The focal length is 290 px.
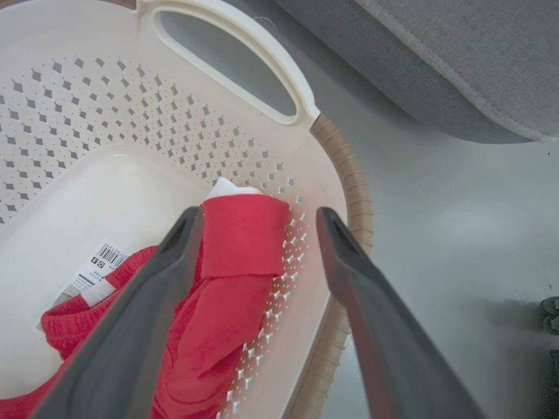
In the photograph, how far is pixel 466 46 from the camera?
231 mm

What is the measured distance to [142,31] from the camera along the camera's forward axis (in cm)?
15.8

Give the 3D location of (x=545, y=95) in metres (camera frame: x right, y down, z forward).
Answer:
(0.209, -0.090, 0.231)

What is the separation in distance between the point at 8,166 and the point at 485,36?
1.167 ft

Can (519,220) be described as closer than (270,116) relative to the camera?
No

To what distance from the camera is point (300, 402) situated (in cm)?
11.6

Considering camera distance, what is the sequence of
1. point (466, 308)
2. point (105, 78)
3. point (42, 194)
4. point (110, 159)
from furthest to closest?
1. point (466, 308)
2. point (110, 159)
3. point (42, 194)
4. point (105, 78)

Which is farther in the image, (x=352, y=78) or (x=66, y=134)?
(x=352, y=78)

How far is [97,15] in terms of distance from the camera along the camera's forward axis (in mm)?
144

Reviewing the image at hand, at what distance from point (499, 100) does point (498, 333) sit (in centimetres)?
29.8

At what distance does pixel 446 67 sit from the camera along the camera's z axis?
0.815 feet

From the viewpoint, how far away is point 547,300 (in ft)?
1.301

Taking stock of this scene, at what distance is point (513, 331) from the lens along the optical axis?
39.2cm

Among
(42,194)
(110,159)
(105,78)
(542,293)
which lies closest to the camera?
(105,78)

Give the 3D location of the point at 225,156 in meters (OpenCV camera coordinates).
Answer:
(-0.043, -0.042, 0.222)

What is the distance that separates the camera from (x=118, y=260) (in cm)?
21.9

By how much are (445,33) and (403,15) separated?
3.6 centimetres

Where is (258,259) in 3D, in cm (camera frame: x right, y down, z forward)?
(-1.3, 3.1, 17.6)

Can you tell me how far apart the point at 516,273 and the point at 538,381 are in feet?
0.460

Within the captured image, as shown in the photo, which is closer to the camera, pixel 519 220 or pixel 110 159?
pixel 110 159

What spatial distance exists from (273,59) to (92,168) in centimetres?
18.6

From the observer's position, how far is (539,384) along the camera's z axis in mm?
386
